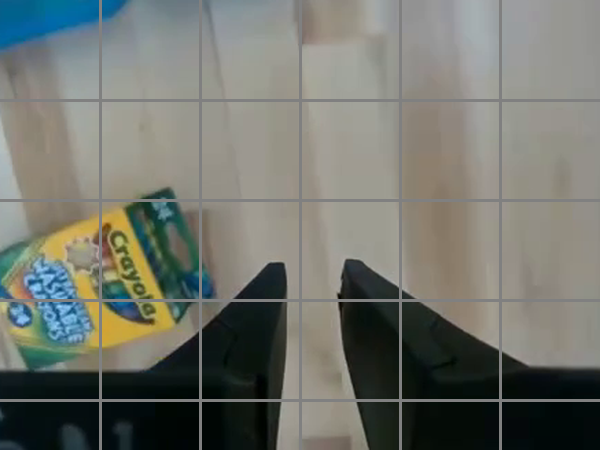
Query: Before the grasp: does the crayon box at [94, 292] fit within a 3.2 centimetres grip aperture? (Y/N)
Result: N
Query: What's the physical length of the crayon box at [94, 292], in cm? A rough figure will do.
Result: 11
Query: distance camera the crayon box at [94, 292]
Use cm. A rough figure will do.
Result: 24
